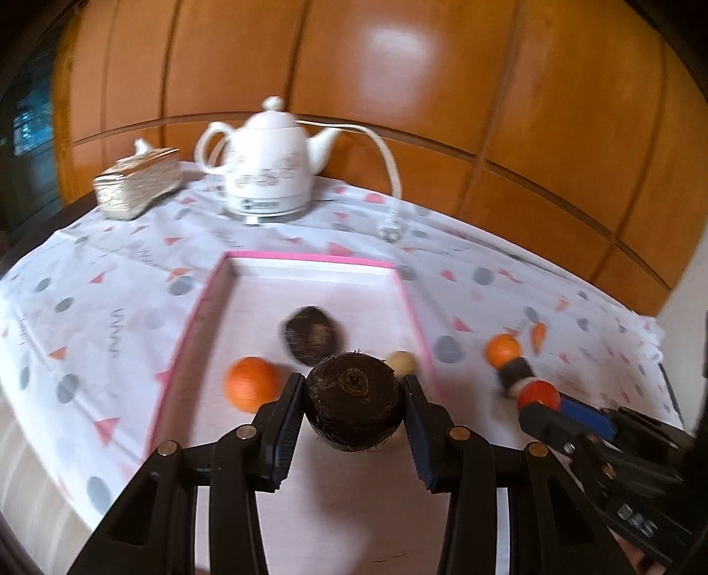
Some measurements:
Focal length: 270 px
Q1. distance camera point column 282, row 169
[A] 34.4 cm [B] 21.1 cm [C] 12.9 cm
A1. A

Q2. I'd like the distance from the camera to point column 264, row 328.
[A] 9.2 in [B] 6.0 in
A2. A

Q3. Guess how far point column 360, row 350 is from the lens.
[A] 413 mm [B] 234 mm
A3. B

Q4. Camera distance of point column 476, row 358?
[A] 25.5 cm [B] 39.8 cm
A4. A

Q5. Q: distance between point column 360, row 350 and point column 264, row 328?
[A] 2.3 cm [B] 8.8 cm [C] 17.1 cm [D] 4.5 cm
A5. B

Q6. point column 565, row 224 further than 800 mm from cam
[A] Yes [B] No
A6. B

